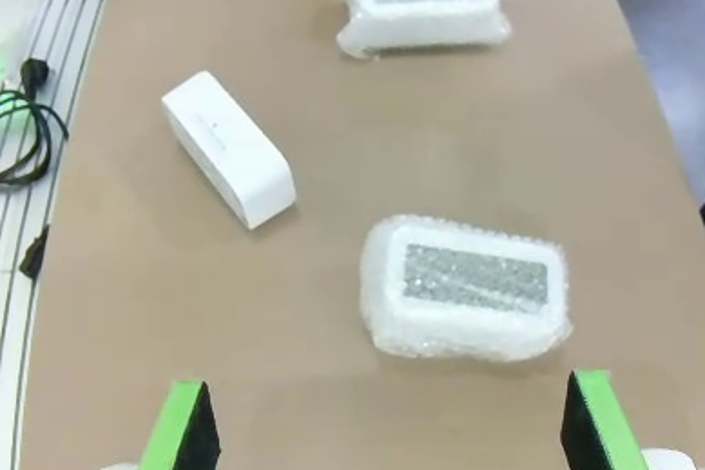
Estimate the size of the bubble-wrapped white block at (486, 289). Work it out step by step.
True span ≈ 15.0 cm
Endpoints: (362, 284), (566, 293)
Span in pixels = √((566 - 362)² + (293 - 284)²) = 204 px
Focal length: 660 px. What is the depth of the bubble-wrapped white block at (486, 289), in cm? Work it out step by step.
Distance = focal length · true span / span in pixels = 660 · 15.0 / 204 = 48.5 cm
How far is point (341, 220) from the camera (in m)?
0.56
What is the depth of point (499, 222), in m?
0.56
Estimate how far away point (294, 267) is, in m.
0.54
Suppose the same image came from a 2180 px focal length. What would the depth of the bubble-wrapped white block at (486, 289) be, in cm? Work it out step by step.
Distance = focal length · true span / span in pixels = 2180 · 15.0 / 204 = 160.3 cm
